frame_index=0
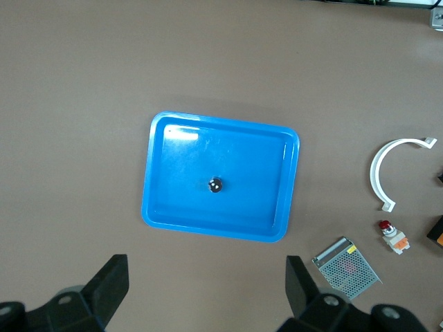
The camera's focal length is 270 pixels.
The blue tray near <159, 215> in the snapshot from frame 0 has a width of 333mm.
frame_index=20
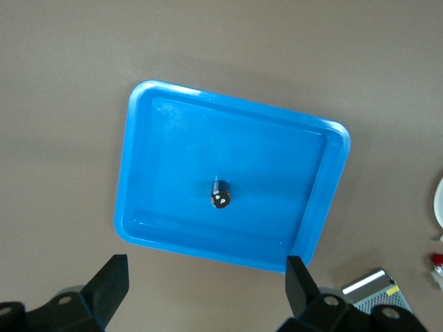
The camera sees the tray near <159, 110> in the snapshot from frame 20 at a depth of 412mm.
